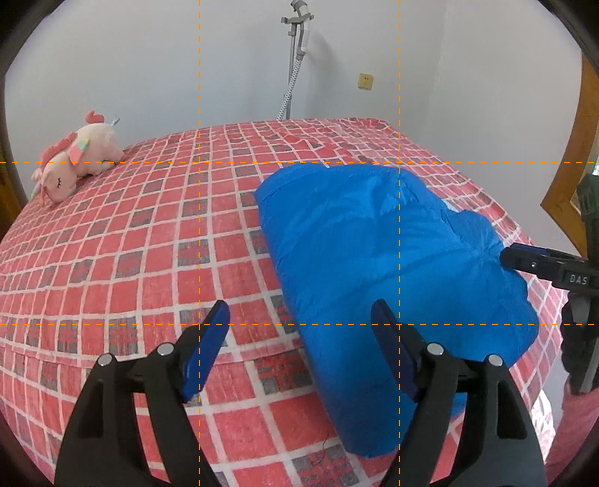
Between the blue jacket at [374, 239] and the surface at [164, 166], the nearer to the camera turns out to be the blue jacket at [374, 239].
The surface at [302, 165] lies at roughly 0.284 m from the camera.
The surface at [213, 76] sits 0.795 m from the camera.
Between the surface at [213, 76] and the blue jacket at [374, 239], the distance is 1.098 m.
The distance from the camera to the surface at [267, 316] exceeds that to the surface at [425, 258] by 0.045 m.
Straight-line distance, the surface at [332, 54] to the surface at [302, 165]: 1.049 m.
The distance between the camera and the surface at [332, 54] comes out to 0.859 m.
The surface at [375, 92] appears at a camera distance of 1.061 m.
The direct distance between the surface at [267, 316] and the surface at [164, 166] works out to 0.429 m.
